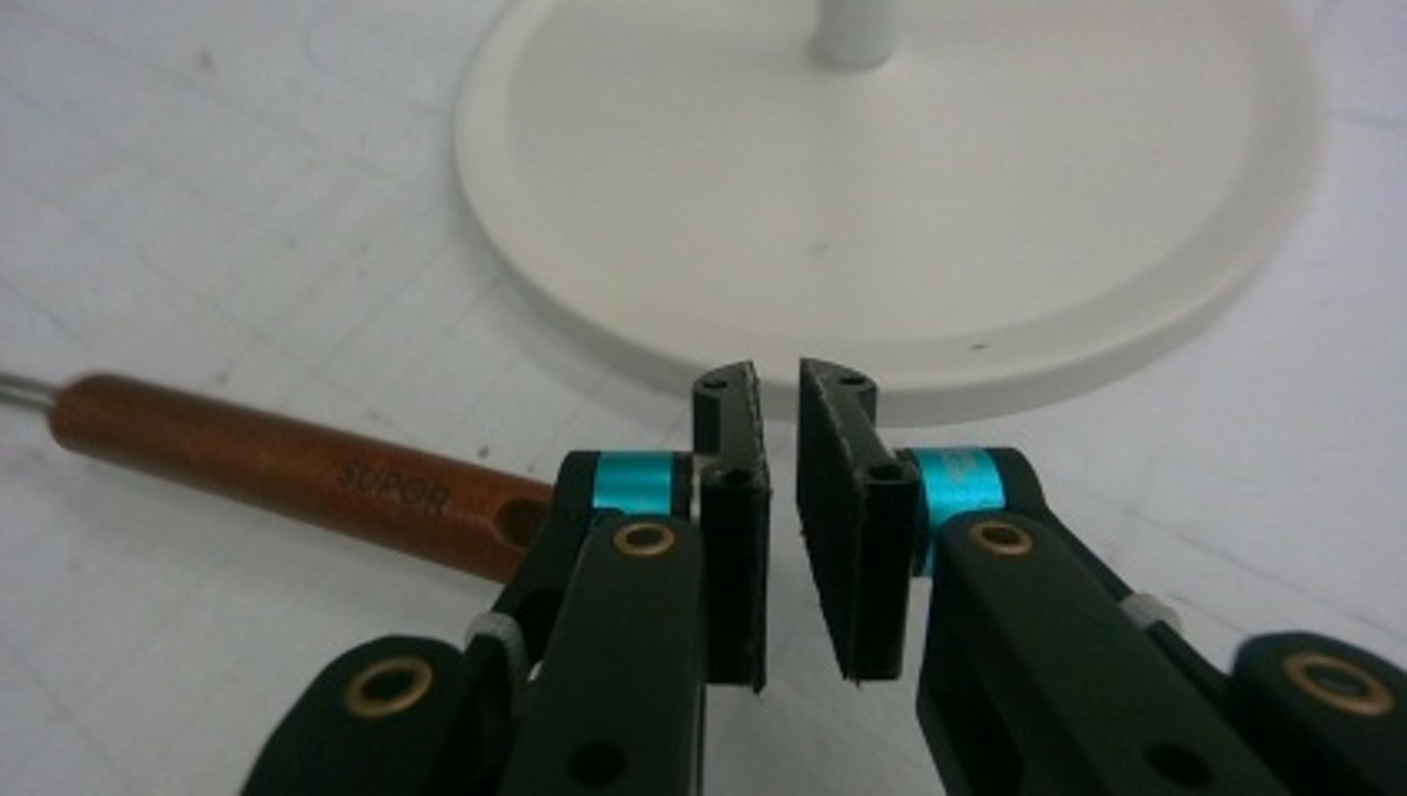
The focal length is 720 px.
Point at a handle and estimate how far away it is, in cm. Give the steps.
Pixel: (283, 469)
Opposite edges: (283, 513), (307, 423)
Size in the image = sqrt((307 - 283)**2 + (513 - 423)**2) = 93 px
Physical size ~ 1.7 cm
Depth = focal length * physical size / size in the image = 720 * 1.7 / 93 = 13.2 cm
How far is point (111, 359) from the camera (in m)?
0.168
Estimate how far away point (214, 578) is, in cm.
13.5
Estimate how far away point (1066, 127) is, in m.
0.161
